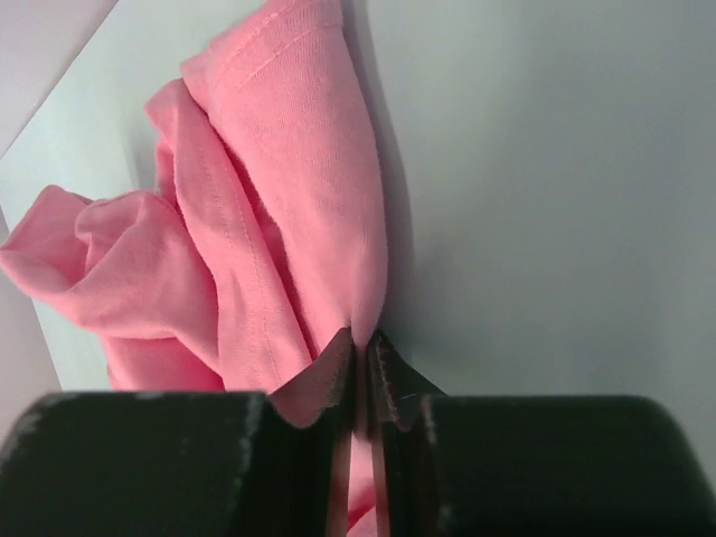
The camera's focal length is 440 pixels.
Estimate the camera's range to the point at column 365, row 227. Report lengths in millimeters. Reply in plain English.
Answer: The camera is 144 millimeters from the point at column 365, row 227.
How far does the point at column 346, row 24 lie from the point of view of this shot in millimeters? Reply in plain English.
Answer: 148 millimeters or so.
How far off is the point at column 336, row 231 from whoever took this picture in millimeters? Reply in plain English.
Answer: It's roughly 146 millimeters from the lens.
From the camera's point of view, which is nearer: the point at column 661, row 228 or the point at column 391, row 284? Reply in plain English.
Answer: It looks like the point at column 661, row 228 is nearer.
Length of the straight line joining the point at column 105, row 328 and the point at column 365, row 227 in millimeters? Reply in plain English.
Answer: I get 130 millimeters.
